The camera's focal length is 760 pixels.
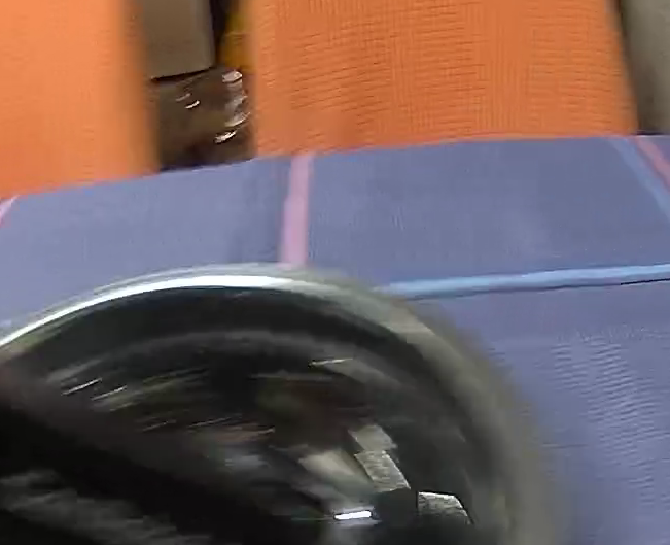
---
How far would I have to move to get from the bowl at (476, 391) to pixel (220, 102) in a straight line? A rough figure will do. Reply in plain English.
The distance is about 0.95 metres.
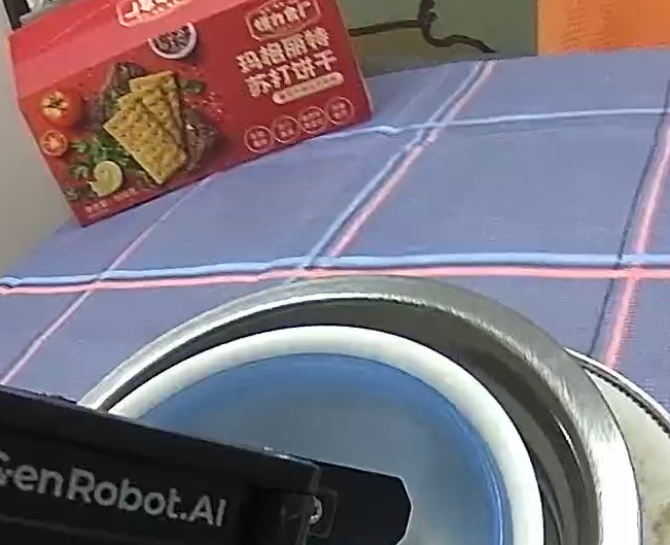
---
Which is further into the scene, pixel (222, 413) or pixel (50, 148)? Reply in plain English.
Pixel (50, 148) is the more distant one.
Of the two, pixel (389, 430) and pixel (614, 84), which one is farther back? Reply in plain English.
The more distant is pixel (614, 84).
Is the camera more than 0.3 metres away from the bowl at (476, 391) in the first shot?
No.
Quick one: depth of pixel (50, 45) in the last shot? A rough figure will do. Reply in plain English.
Close to 0.51 metres.
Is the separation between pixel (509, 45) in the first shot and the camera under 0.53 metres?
No.
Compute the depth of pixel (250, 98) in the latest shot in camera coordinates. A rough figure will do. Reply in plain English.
Its depth is about 0.52 metres.
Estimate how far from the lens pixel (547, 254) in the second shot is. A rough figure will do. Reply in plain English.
Pixel (547, 254) in the second shot sits about 0.32 metres away.
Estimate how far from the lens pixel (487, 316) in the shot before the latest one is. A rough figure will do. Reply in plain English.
Roughly 0.24 metres.
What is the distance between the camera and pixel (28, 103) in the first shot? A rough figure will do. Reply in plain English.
Looks like 0.75 metres.
